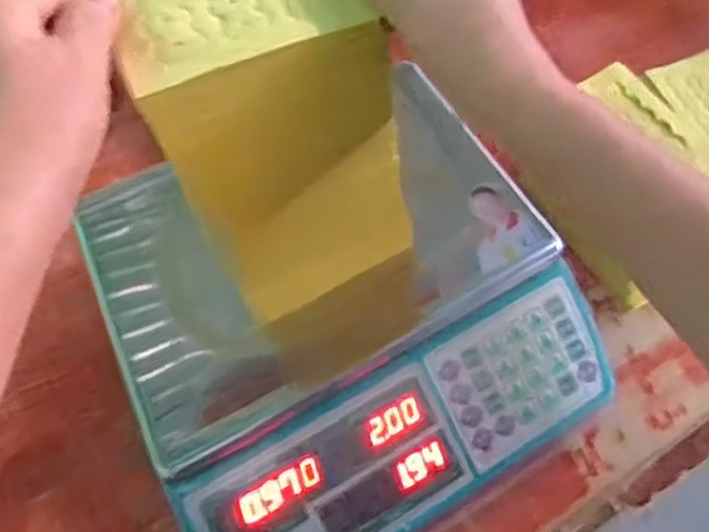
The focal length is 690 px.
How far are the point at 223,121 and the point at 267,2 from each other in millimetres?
61

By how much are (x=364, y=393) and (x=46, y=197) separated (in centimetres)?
26.5

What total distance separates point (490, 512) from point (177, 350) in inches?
9.73

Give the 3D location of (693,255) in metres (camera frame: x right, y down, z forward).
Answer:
(0.154, -0.004, 0.298)

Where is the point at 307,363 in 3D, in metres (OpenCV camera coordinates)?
(-0.039, 0.084, 0.658)

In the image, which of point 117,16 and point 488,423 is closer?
point 117,16

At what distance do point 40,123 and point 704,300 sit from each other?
11.40 inches

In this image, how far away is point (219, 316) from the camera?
54.1cm

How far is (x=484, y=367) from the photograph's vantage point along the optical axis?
489mm

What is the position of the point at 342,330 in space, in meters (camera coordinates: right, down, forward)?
(-0.008, 0.055, 0.656)

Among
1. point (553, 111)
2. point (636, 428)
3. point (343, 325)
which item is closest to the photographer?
point (553, 111)

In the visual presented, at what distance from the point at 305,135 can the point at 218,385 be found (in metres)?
0.23

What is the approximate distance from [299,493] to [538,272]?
0.702 feet

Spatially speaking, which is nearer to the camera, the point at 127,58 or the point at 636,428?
the point at 127,58

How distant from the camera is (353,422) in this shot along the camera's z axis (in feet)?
1.56

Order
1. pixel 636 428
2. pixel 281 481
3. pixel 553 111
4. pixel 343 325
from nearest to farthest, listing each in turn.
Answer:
pixel 553 111, pixel 281 481, pixel 636 428, pixel 343 325

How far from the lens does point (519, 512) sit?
0.50 m

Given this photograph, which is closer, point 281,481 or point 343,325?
point 281,481

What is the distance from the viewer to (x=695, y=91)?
0.64m

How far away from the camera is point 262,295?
50.8 centimetres

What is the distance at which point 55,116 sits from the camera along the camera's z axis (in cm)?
27.9

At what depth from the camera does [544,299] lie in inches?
19.53

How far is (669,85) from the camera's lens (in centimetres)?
64.7
